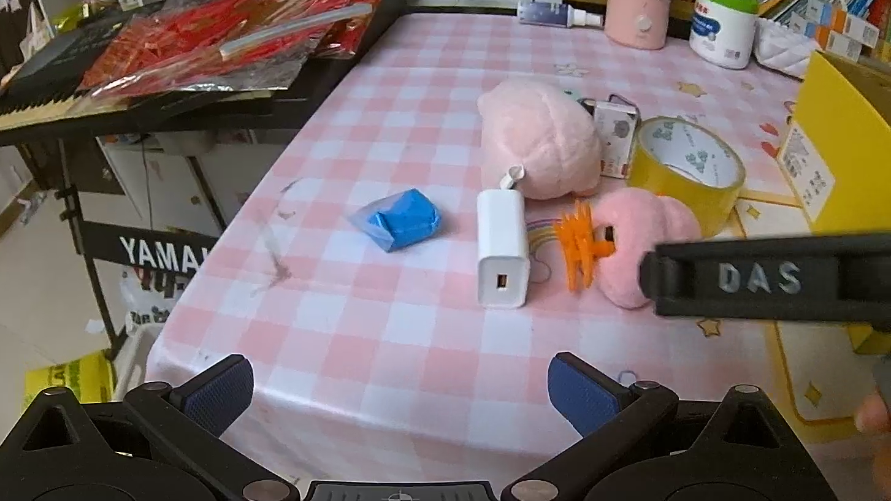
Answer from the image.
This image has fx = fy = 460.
1. depth from camera for the blue wrapped packet at (x=401, y=219)
A. 2.8 cm
B. 6.0 cm
C. 27.3 cm
D. 12.8 cm
C.
2. depth from camera for the white charger at (x=501, y=250)
A. 3.3 cm
B. 21.9 cm
C. 11.6 cm
D. 6.2 cm
B.
3. depth from camera for the orange clip at (x=581, y=250)
A. 44.8 cm
B. 22.4 cm
C. 89.6 cm
D. 11.2 cm
B.
4. depth from camera for the white tub at (x=722, y=22)
A. 41.7 cm
B. 124.6 cm
C. 72.1 cm
D. 24.1 cm
A.
5. depth from camera for the small white box at (x=615, y=133)
A. 81.3 cm
B. 136.0 cm
C. 29.0 cm
D. 48.6 cm
C.
6. depth from camera for the pink checked tablecloth at (x=376, y=327)
A. 101.5 cm
B. 24.5 cm
C. 49.9 cm
D. 206.4 cm
B.
7. How much jaw opening does the white charger at (x=501, y=250) require?
A. 2.5 cm
B. 1.3 cm
A.
8. Give the depth of the Yamaha keyboard at (x=130, y=118) relative to the camera.
A. 88.1 cm
B. 164.8 cm
C. 47.1 cm
C.
